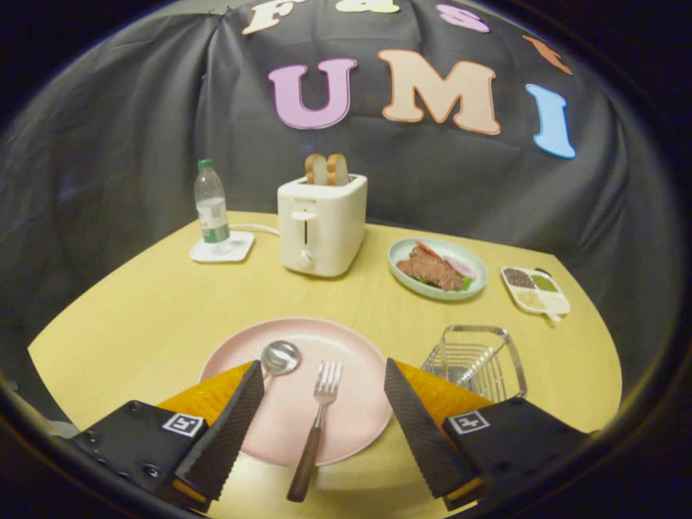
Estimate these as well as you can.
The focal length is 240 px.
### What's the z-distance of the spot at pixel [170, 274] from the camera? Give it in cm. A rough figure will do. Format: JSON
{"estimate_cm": 43}

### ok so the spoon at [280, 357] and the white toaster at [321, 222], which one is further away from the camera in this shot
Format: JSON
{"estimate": "white toaster"}

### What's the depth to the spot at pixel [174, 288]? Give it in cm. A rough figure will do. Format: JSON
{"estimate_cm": 39}

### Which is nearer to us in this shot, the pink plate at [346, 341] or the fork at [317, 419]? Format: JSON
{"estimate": "fork"}

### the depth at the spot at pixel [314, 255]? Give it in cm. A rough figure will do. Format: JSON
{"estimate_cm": 42}

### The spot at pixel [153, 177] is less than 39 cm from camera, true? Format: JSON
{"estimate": false}

